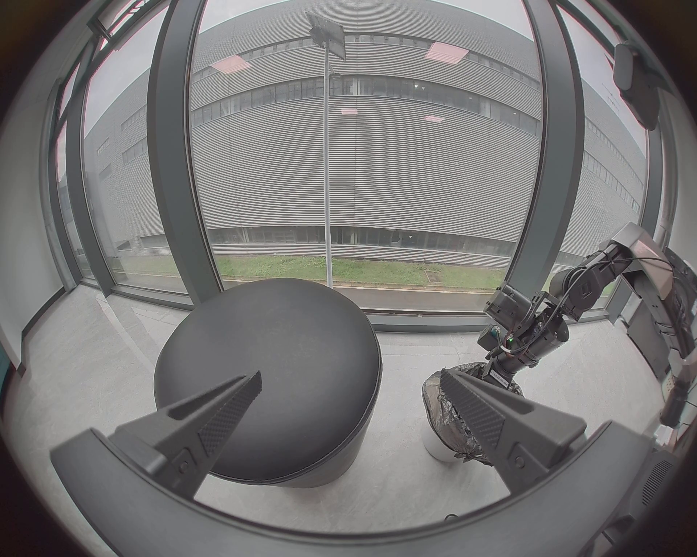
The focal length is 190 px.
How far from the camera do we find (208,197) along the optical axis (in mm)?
621

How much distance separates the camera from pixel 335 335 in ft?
0.742

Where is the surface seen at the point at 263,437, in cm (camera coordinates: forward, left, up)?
(12.7, 7.8, -14.1)

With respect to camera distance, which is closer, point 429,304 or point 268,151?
point 268,151

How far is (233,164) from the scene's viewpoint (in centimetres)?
56.0

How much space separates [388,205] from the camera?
628mm

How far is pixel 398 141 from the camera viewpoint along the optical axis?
0.516 meters

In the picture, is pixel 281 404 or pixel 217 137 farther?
pixel 217 137

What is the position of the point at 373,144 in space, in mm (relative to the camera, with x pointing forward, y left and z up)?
(526, -75, 435)

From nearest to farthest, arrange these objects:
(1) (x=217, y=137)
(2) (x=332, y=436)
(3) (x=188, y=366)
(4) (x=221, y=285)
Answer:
(2) (x=332, y=436) → (3) (x=188, y=366) → (1) (x=217, y=137) → (4) (x=221, y=285)

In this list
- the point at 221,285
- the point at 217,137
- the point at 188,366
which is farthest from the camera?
the point at 221,285

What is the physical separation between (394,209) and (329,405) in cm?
62.7

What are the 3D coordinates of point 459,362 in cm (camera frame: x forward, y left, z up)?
(67.1, -45.1, -34.2)

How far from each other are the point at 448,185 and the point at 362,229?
349mm

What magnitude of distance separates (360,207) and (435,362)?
25.95 inches

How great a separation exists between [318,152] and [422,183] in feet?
1.195

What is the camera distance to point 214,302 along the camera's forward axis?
0.266m

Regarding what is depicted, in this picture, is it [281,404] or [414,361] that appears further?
[414,361]

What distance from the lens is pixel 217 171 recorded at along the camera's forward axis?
1.869 ft

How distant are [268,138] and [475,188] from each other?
75.1 cm

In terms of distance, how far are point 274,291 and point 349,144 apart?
530mm

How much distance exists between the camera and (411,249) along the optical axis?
71.0cm

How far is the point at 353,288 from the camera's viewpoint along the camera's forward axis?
817 millimetres
